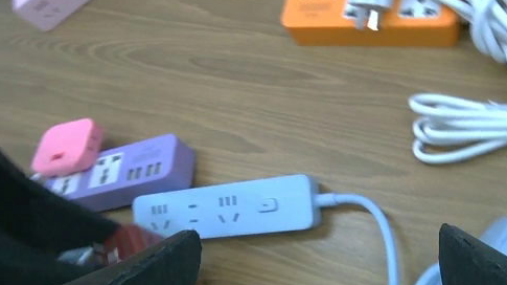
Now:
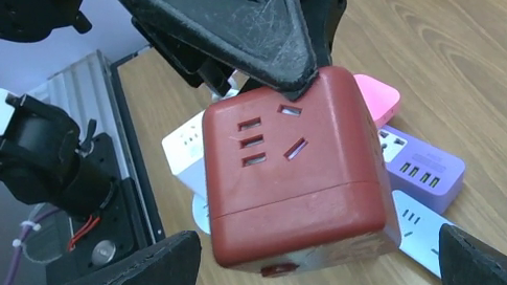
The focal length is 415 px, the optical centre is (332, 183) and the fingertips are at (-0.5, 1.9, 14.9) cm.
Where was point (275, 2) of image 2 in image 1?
out of view
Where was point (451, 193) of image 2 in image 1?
[180, 165]
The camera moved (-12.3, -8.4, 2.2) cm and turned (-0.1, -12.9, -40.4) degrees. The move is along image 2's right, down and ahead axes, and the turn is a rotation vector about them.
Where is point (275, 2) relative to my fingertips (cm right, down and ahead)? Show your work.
Same point in image 1: out of view, so can't triangulate
Depth: about 14.2 cm
Right of the camera = (x - centre x) * depth / focal length = (275 - 332) * 14.2 / 415 = -2.0 cm
Down from the camera = (y - centre y) * depth / focal length = (2 - 183) * 14.2 / 415 = -6.2 cm
From the fingertips = (right, down, depth) - fingertips = (-2.0, -6.2, 14.2) - (-0.5, 1.9, 14.9) = (-1.5, -8.1, -0.7) cm
Between the fingers? no
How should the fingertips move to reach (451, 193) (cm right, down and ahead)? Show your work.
Same point in image 1: (180, 165)
Lens distortion: small
With the camera's turn undone = (180, 165) rotated by (0.1, 12.9, 40.4) degrees = (317, 106)
Parallax in x = 317 - 451 = -134 px
Pixels from centre = 317 - 332 = -15 px
Depth = (focal length * move right - pixels from centre * move ahead) / parallax = (415 * (-12.3) - (-15) * 2.2) / (-134) = (-5104.5 - (-33)) / (-134) = -5071.5 / (-134) = 37.8 cm
Right of the camera = (x - centre x) * depth / focal length = (451 - 332) * 37.8 / 415 = 10.8 cm
Down from the camera = (y - centre y) * depth / focal length = (193 - 183) * 37.8 / 415 = 0.9 cm
From the fingertips = (right, down, depth) - fingertips = (10.8, 0.9, 37.8) - (-0.5, 1.9, 14.9) = (11.3, -1.0, 22.9) cm
Between the fingers? no
